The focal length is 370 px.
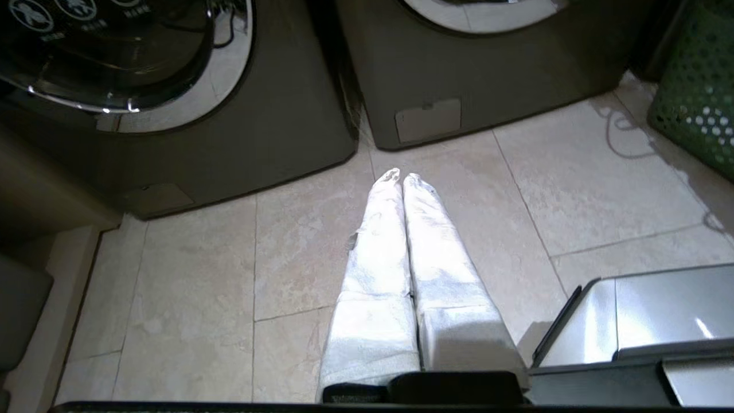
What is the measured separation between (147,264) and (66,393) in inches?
13.22

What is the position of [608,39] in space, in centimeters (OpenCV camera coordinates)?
(55.0, -38.3, 84.1)

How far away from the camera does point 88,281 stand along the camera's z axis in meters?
1.05

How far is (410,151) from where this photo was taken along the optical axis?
1030mm

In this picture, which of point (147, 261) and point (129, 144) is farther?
point (147, 261)

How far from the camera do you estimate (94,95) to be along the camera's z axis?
738 millimetres

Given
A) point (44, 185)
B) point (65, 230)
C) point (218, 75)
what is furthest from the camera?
point (65, 230)

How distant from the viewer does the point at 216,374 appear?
2.737ft

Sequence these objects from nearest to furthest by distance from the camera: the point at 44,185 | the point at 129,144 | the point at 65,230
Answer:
the point at 129,144 → the point at 44,185 → the point at 65,230

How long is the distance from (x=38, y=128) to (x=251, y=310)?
1.925 ft

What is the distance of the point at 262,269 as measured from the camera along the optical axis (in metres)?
0.94

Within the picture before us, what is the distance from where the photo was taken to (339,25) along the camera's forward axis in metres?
0.77

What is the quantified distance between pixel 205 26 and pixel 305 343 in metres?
0.66

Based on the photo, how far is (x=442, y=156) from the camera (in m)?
1.00

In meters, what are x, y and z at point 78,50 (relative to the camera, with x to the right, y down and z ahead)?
(-0.507, -0.284, 0.671)

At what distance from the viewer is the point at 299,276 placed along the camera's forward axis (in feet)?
3.00

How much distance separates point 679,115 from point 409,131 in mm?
592

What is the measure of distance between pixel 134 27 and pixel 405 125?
59.1cm

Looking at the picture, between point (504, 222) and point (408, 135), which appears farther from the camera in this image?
point (408, 135)

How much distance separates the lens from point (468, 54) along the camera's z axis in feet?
2.63

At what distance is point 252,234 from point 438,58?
0.63 meters

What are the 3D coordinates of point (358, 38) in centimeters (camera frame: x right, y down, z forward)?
(-1.2, -34.2, 75.1)

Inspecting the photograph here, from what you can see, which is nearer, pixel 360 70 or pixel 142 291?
pixel 360 70
